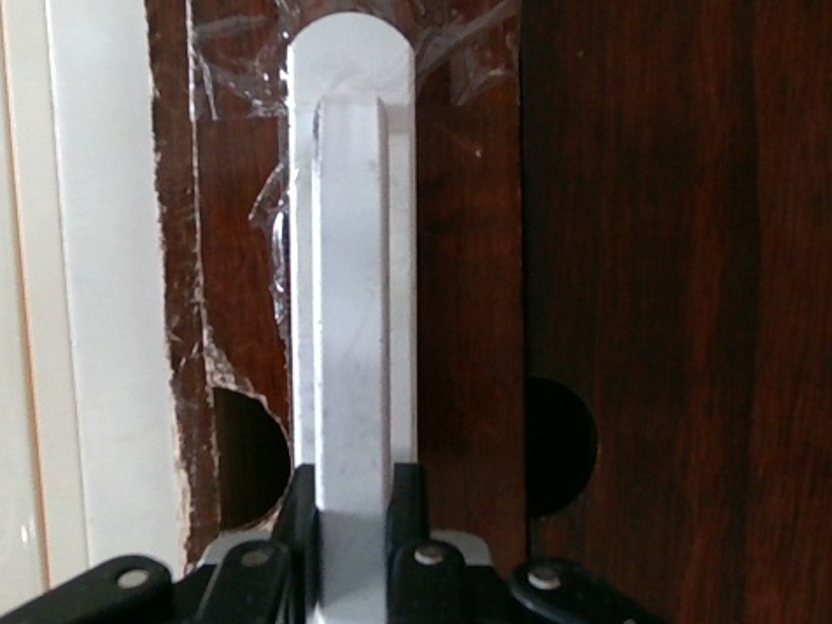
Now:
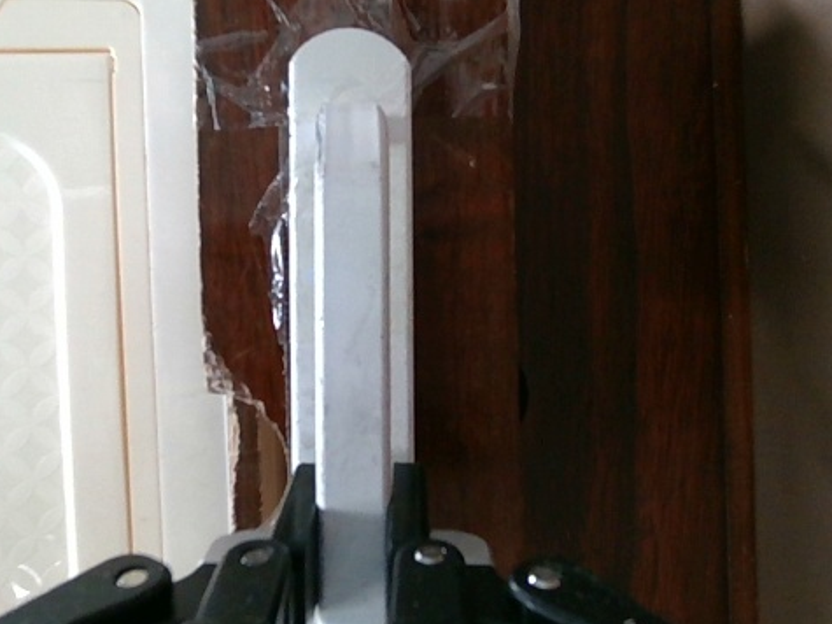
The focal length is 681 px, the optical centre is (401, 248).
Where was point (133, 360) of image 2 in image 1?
[47, 390]
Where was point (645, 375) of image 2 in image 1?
[765, 419]
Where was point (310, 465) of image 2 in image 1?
on the gripper
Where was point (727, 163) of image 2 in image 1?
out of view
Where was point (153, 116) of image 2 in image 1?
[61, 47]
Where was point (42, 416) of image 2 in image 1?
out of view
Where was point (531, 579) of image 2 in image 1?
on the gripper
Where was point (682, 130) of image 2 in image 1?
out of view
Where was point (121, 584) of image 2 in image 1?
on the gripper
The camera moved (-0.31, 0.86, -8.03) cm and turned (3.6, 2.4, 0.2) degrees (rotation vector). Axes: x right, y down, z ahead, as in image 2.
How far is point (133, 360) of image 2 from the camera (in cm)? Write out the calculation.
Same point in image 1: (47, 390)
Lens distortion: small
Corrected for the turn = (47, 390) rotated by (-3.6, -2.4, -0.2) degrees = (5, 441)
Disparity in x = 5 - 133 = -128 px
Pixels from centre = 5 - 401 = -396 px
Depth = (focal length · move right - pixels from centre · move ahead) / disparity = (681 · (-0.31) - (-396) · (-8.03)) / (-128) = (-211.11 - 3179.88) / (-128) = -3390.99 / (-128) = 26.5 cm
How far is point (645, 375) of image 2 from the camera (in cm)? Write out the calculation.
Same point in image 1: (765, 419)
Lens distortion: small
Corrected for the turn = (765, 419) rotated by (-3.6, -2.4, -0.2) degrees = (736, 460)
Disparity in x = 736 - 645 = 91 px
Pixels from centre = 736 - 401 = 335 px
Depth = (focal length · move right - pixels from centre · move ahead) / disparity = (681 · (-0.31) - 335 · (-8.03)) / 91 = (-211.11 - (-2690.05)) / 91 = 2478.94 / 91 = 27.2 cm
